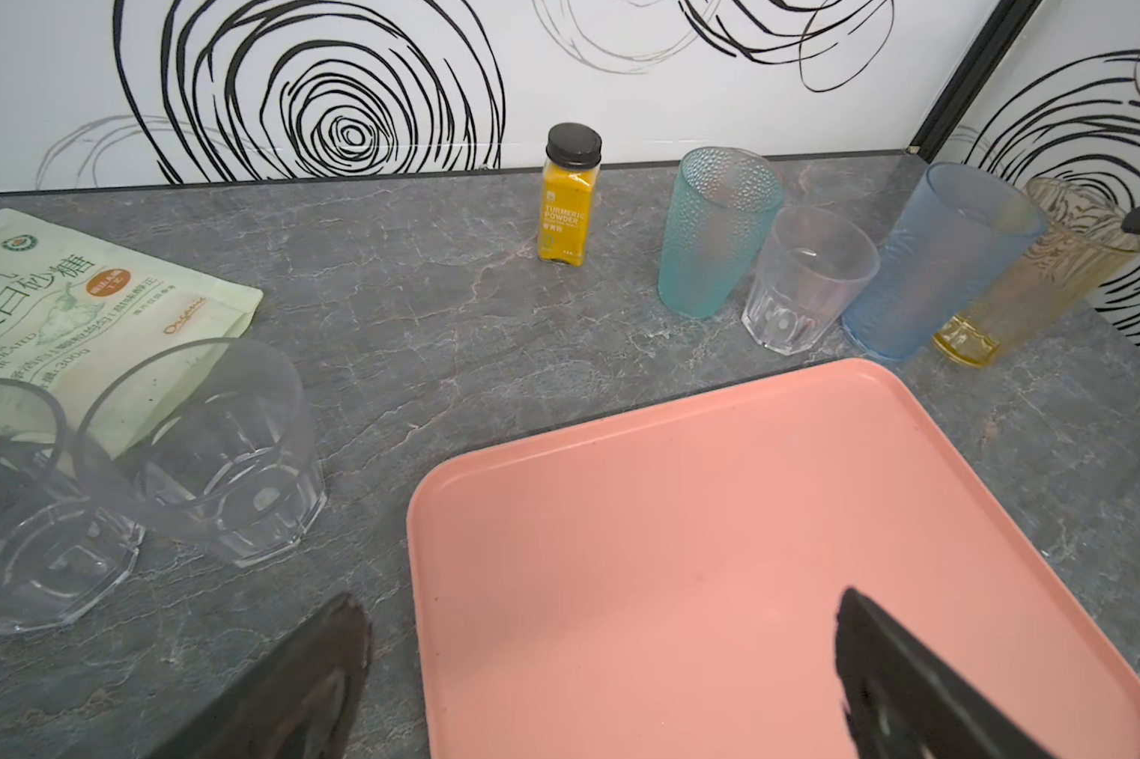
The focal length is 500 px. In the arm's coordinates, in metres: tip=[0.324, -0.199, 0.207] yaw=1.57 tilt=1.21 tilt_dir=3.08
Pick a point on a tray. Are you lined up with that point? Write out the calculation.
Tray: pixel (639, 553)
Spot straight below the gripper: (531, 743)
Offset right in the image ~ 0.058 m
Offset up in the image ~ 0.084 m
Image right, in the arm's axes = (cos(yaw), sin(yaw)) = (cos(1.57), sin(1.57)) = (0.001, 1.000)
Image up, in the arm's axes = (-sin(yaw), cos(yaw)) = (-1.000, 0.001)
Move = offset right * image right + offset up * image up = 0.058 * (0.001, 1.000) + 0.084 * (-1.000, 0.001) = (-0.084, 0.058) m
New position = tip + move = (0.324, -0.199) + (-0.084, 0.058) = (0.240, -0.141) m
Distance to move = sqrt((-0.084)**2 + 0.058**2) = 0.102 m
Lined up (within 0.02 m)? 0.102 >= 0.02, so no
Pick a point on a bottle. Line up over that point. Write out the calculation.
Bottle: pixel (574, 144)
Spot straight below the gripper: (531, 743)
Offset right in the image ~ 0.000 m
Offset up in the image ~ 0.326 m
Image right, in the arm's axes = (cos(yaw), sin(yaw)) = (cos(1.57), sin(1.57)) = (0.001, 1.000)
Image up, in the arm's axes = (-sin(yaw), cos(yaw)) = (-1.000, 0.001)
Move = offset right * image right + offset up * image up = 0.000 * (0.001, 1.000) + 0.326 * (-1.000, 0.001) = (-0.326, 0.000) m
New position = tip + move = (0.324, -0.199) + (-0.326, 0.000) = (-0.002, -0.199) m
Distance to move = sqrt((-0.326)**2 + 0.000**2) = 0.326 m
Lined up already (within 0.02 m)? 0.326 >= 0.02, so no
